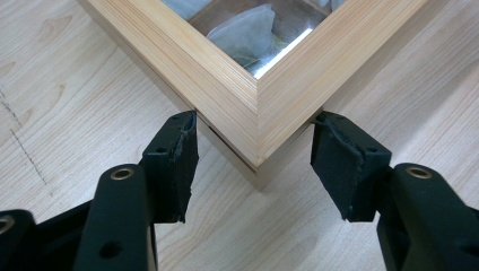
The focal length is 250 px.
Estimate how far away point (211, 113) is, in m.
0.103
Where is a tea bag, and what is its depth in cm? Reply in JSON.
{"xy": [242, 36], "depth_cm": 14.1}
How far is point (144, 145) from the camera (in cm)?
18.7
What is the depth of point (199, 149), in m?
0.181
